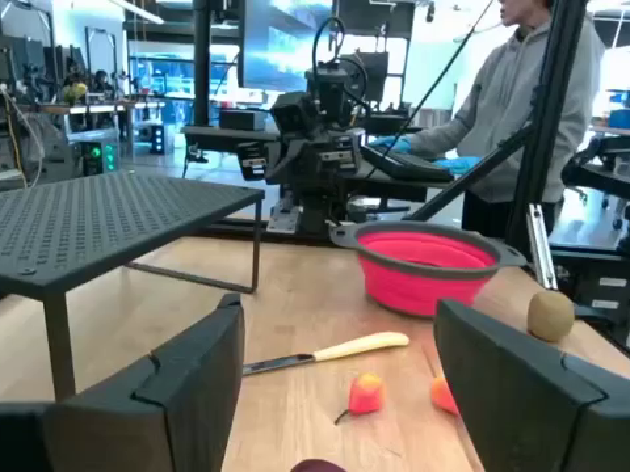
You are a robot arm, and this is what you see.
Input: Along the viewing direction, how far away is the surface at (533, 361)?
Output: The depth is 7.2 cm.
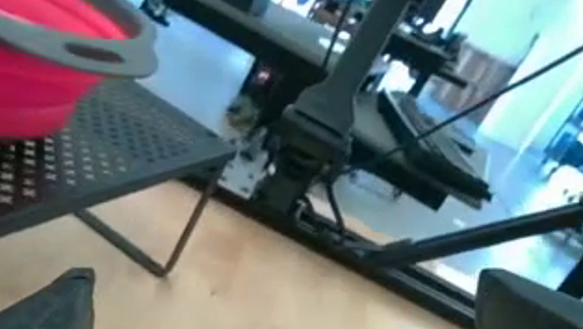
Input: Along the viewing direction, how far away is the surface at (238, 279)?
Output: The depth is 59.2 cm.
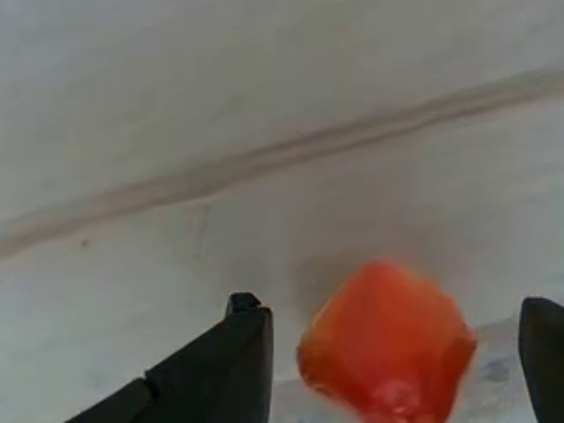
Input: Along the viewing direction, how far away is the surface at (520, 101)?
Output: The depth is 10.4 cm.
